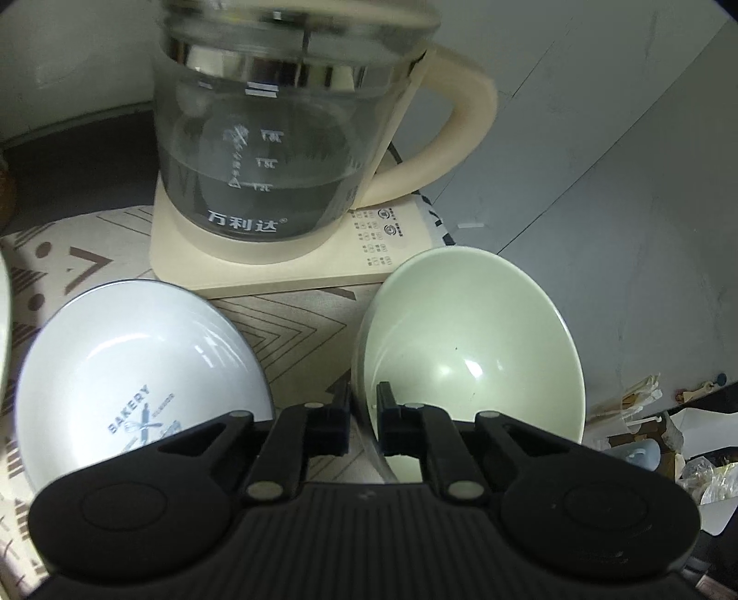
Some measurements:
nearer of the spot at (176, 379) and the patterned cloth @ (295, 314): the spot at (176, 379)
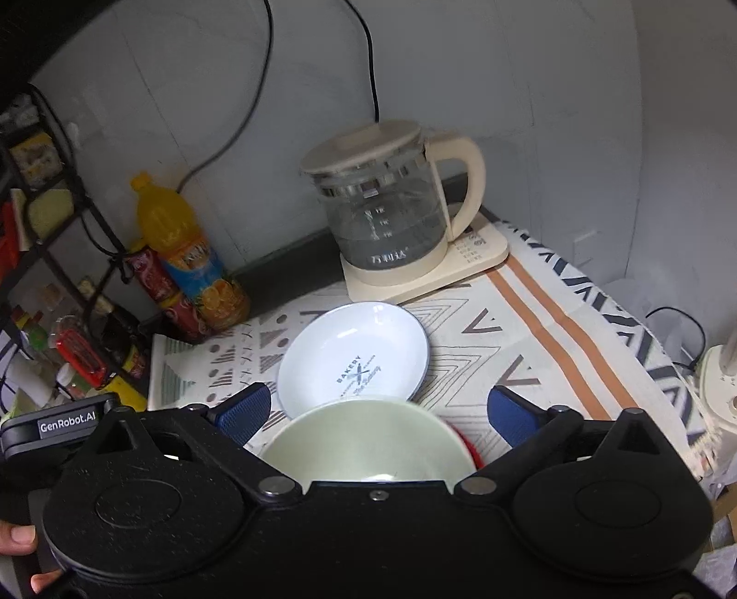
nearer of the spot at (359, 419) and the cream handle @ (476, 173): the spot at (359, 419)
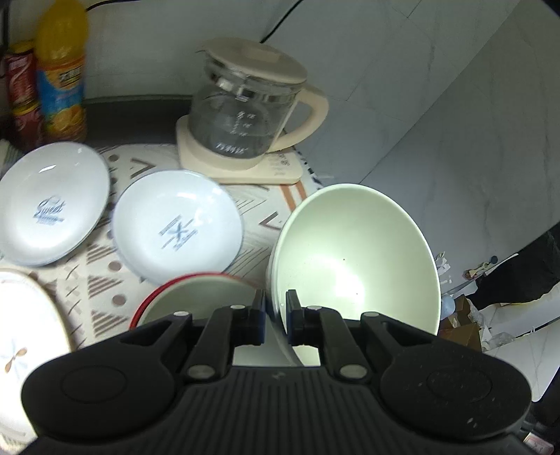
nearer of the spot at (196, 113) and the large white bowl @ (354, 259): the large white bowl @ (354, 259)
